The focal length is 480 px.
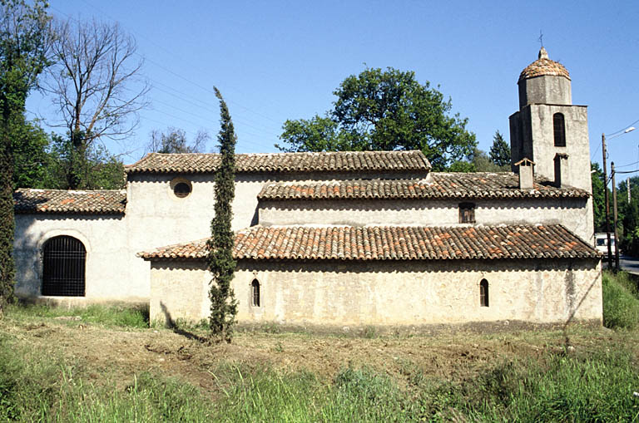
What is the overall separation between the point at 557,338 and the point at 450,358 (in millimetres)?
4320

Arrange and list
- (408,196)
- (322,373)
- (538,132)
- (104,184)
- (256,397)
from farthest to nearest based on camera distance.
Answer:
(104,184) > (538,132) > (408,196) > (322,373) > (256,397)

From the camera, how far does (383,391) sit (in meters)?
8.81

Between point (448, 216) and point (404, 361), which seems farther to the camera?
point (448, 216)

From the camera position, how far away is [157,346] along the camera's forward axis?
1253cm

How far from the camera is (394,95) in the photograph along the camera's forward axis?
3947 centimetres

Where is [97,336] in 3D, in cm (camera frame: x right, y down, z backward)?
(-617, 350, -1327)

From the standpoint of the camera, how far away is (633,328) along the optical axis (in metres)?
15.9

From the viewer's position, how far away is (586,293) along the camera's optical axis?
1570 centimetres

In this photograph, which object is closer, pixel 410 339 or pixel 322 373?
pixel 322 373

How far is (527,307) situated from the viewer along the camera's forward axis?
1562 centimetres

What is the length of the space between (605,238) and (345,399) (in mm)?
52390

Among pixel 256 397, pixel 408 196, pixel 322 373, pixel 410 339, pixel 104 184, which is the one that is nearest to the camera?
pixel 256 397

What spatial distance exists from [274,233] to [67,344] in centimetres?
749

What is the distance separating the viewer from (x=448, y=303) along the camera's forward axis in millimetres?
15578

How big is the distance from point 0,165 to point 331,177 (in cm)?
1172

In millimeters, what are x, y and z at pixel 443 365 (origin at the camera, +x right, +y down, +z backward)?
(2935, 3632, -11250)

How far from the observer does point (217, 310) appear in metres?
12.6

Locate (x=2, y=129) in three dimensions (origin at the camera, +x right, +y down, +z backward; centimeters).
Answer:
(-1119, -291, -1684)

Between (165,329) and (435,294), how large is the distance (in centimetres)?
885

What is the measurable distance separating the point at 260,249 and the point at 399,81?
91.5 feet

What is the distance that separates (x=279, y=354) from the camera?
11914 millimetres

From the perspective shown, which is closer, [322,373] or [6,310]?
[322,373]
